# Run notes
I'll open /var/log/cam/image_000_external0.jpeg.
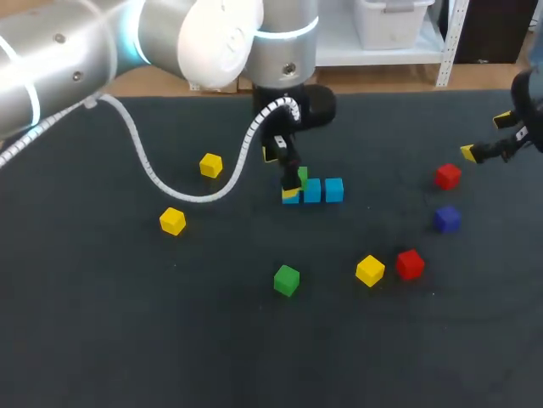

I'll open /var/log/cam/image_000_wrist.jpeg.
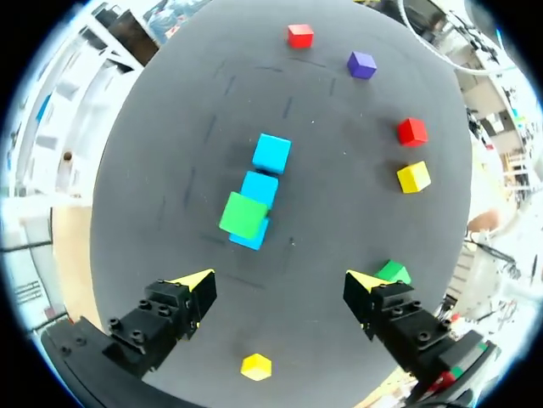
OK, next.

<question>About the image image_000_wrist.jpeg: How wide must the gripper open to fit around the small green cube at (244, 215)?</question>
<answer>3.0 centimeters.</answer>
